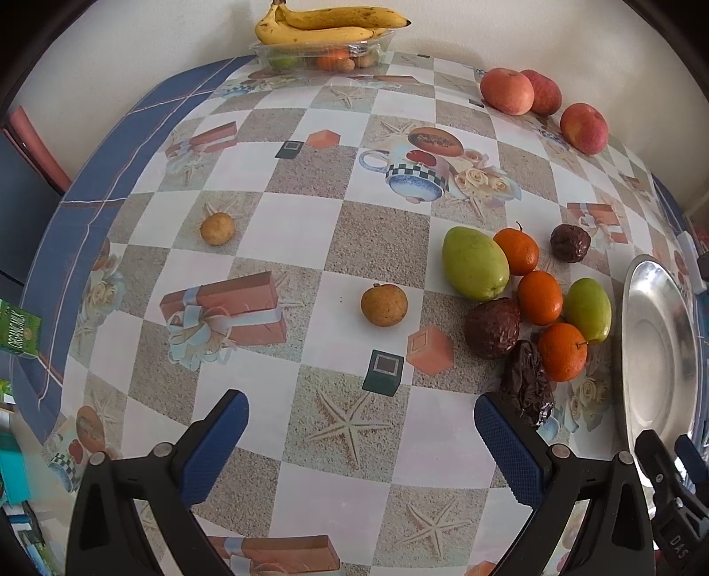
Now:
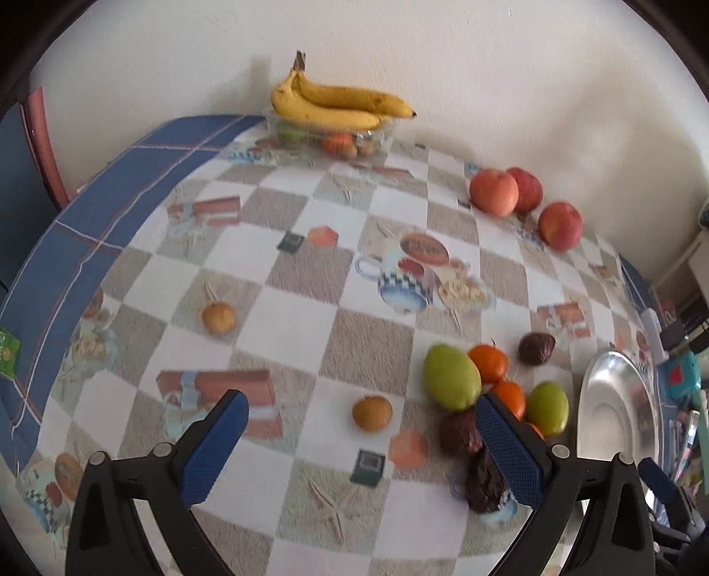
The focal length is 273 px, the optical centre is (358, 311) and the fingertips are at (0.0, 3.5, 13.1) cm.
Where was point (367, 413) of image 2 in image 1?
[378, 304]
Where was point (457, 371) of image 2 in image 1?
[479, 253]
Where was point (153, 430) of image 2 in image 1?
[158, 356]
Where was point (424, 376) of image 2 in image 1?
[444, 263]
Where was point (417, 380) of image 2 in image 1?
[436, 269]
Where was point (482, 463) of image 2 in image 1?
[516, 366]
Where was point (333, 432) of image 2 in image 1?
[341, 331]
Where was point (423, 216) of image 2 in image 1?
[432, 112]
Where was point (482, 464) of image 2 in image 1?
[516, 368]
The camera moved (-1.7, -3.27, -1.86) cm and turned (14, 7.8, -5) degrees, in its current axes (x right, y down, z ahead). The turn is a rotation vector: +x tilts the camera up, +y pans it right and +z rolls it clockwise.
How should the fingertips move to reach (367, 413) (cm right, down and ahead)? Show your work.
Same point in image 1: (378, 304)
Lens distortion: too large to triangulate
Estimated depth ≈ 16.3 cm
Right of the camera ≈ 0.5 cm
Down from the camera ≈ 6.4 cm
From the fingertips = (right, down, depth) − fingertips = (0.5, 6.4, 16.3) − (0.0, 3.5, 13.1) = (0.5, 2.9, 3.2) cm
Between the fingers? no
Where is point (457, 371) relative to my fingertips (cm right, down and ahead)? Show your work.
Same point in image 1: (479, 253)
Lens distortion: too large to triangulate
Estimated depth ≈ 17.3 cm
Right of the camera ≈ 6.7 cm
Down from the camera ≈ 4.1 cm
From the fingertips = (right, down, depth) − fingertips = (6.7, 4.1, 17.3) − (0.0, 3.5, 13.1) = (6.7, 0.6, 4.2) cm
Between the fingers? no
